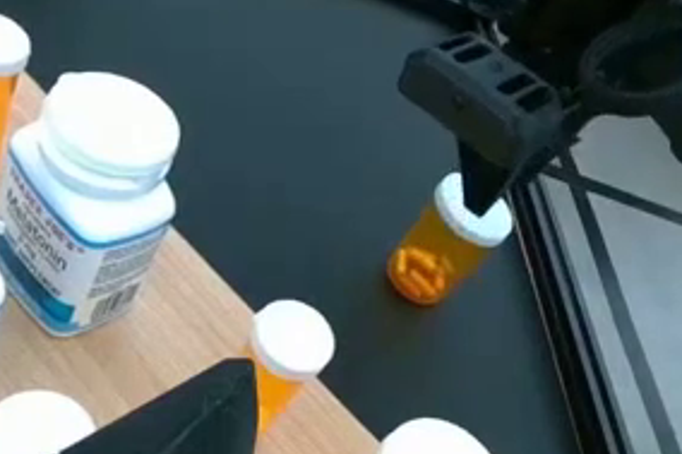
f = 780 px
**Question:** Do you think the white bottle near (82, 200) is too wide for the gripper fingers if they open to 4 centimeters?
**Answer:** yes

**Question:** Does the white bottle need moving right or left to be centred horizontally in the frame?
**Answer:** right

